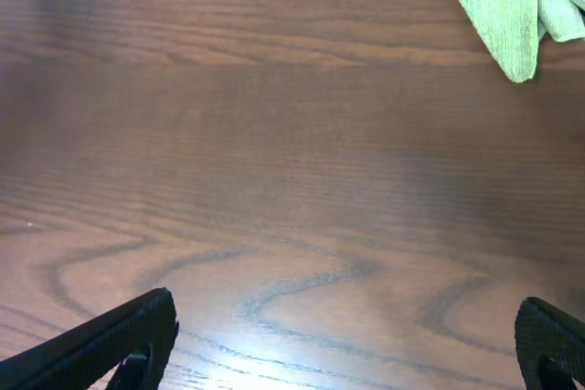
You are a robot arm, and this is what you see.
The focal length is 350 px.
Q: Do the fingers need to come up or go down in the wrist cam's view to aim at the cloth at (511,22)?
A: Up.
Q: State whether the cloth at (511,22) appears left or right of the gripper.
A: Right.
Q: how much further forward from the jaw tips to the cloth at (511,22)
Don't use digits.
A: Twenty-four centimetres.
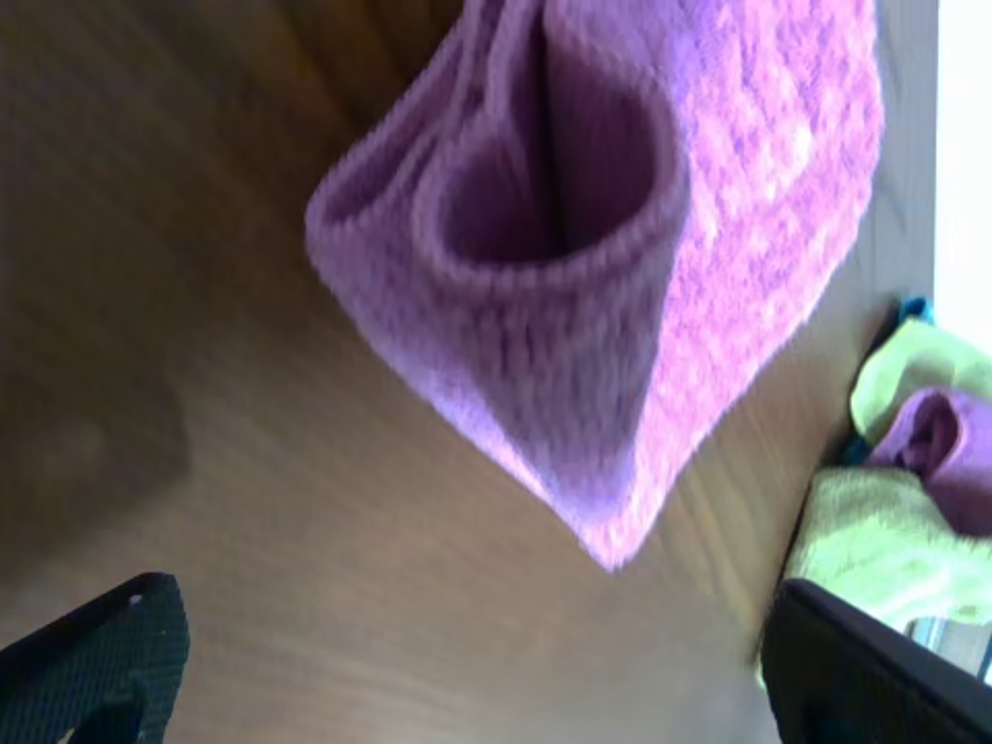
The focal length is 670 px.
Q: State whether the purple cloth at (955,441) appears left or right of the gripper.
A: Right.
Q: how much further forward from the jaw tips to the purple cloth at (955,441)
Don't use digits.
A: Twenty-nine centimetres.
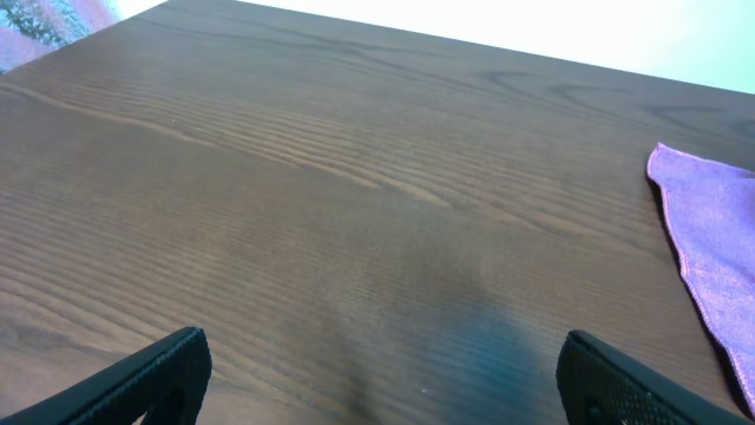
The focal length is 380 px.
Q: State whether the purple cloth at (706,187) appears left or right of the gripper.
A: Right.
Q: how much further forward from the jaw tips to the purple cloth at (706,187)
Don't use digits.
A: Twenty-six centimetres.
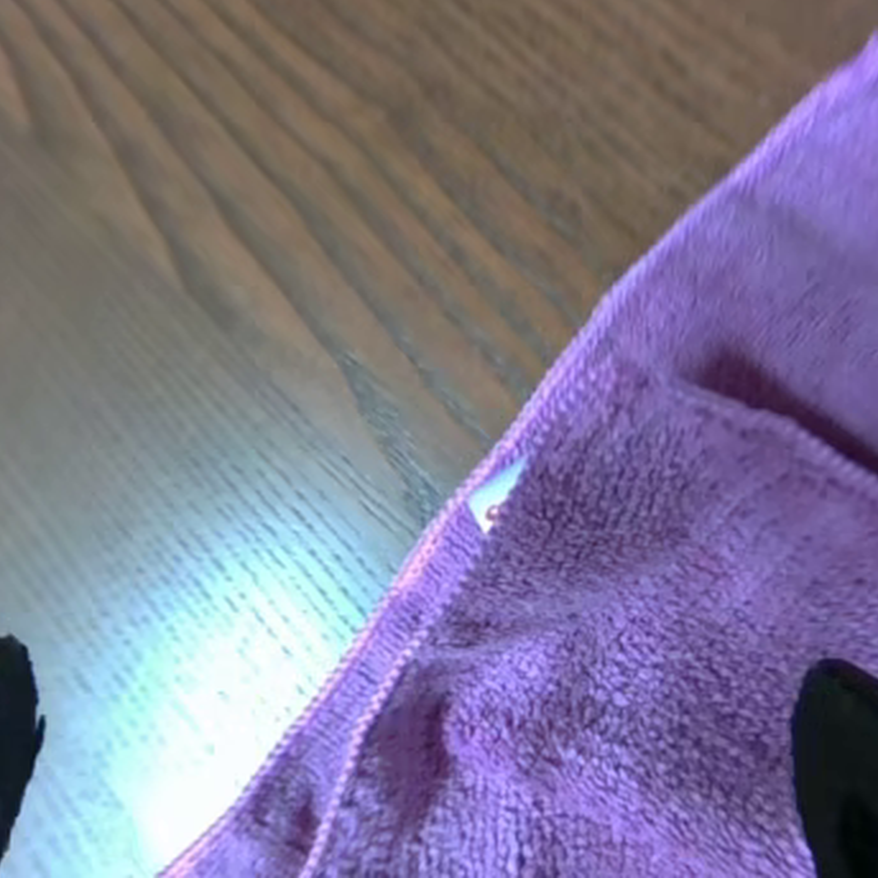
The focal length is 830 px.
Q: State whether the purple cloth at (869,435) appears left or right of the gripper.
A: Right.
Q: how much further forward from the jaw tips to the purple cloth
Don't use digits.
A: Eight centimetres.
